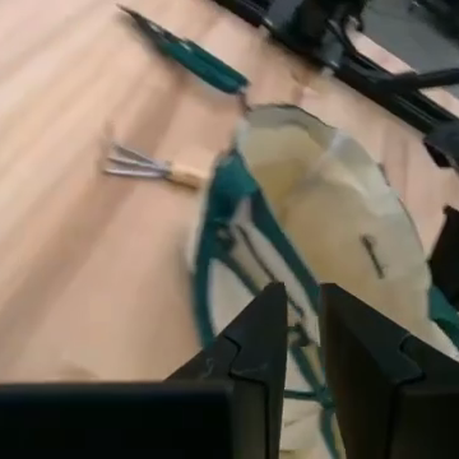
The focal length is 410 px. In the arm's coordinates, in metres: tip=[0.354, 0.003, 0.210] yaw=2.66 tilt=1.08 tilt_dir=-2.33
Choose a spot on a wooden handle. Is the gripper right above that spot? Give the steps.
Wooden handle: pixel (185, 176)
Going straight down, the gripper lands at: (132, 450)
Offset right in the picture ≈ -0.001 m
Offset up in the picture ≈ 0.226 m
Picture right, in the arm's axes = (cos(yaw), sin(yaw)) = (cos(2.66), sin(2.66)) = (-0.886, 0.463)
Picture up, in the arm's axes = (-sin(yaw), cos(yaw)) = (-0.463, -0.886)
Move = offset right × picture right + offset up × picture up = -0.001 × (-0.886, 0.463) + 0.226 × (-0.463, -0.886) = (-0.104, -0.201) m
New position = tip + move = (0.354, 0.003) + (-0.104, -0.201) = (0.250, -0.198) m
Distance to move = √((-0.104)² + (-0.201)²) = 0.226 m
Lined up (within 0.02 m)? 0.226 ≥ 0.02, so no
